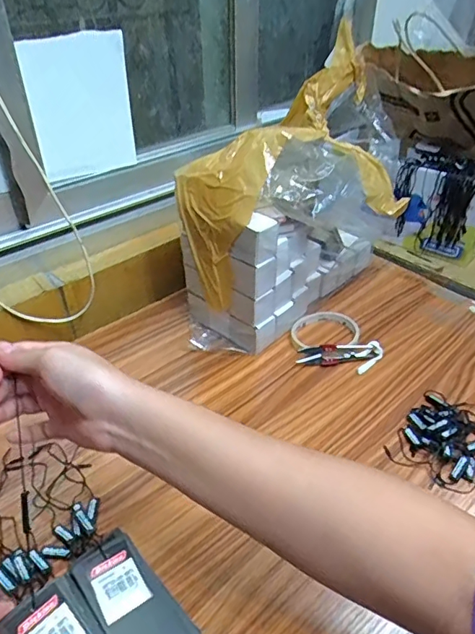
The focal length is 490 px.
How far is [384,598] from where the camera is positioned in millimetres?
280

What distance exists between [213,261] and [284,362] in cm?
15.3

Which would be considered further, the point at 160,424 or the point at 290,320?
the point at 290,320

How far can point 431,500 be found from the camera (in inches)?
11.62

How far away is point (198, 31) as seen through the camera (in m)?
0.724

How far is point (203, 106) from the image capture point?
0.800 meters

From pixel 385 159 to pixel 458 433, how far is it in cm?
37.6

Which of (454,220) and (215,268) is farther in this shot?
(454,220)

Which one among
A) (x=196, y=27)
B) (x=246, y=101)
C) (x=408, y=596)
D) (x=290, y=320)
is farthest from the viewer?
(x=246, y=101)

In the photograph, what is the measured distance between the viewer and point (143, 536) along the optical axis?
0.453 meters

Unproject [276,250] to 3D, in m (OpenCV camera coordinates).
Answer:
(0.045, -0.077, 0.571)

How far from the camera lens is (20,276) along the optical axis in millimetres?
639

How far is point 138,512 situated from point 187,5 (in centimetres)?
68.0

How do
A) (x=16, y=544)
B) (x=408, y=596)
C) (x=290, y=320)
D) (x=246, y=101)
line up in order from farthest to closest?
(x=246, y=101), (x=290, y=320), (x=16, y=544), (x=408, y=596)

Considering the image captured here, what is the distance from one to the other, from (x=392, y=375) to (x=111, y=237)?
0.449m

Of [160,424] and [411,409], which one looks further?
[411,409]

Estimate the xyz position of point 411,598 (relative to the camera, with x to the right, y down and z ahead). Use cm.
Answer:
(9.7, 15.6, 27.4)

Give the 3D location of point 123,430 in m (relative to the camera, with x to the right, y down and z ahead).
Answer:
(-0.074, 0.073, 0.318)

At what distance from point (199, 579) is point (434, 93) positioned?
0.701 m

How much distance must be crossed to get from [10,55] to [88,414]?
43.6cm

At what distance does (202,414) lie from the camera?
12.63 inches

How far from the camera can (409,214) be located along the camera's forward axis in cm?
77.4

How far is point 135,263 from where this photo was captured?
27.70 inches
